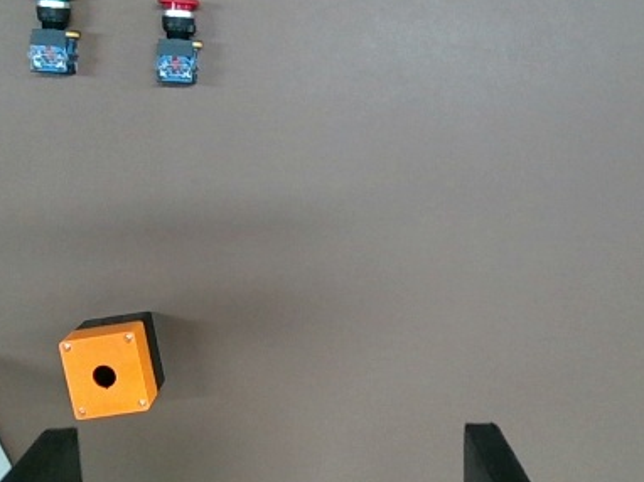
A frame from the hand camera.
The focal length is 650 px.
Where along the depth axis is the spot at (122, 91), counting from the camera?
=> About 62.2 cm
For this image, is the spot at (132, 253) less than 100 cm away from the camera? Yes or no?
=> Yes
does the spot at (309, 439) exceed 140 cm in distance from the camera
Yes or no?
=> No
In this picture, how far from the camera is the spot at (110, 93)?
=> About 62.3 cm
Tell me the distance from the viewpoint to the spot at (619, 147).
=> About 62.8 cm
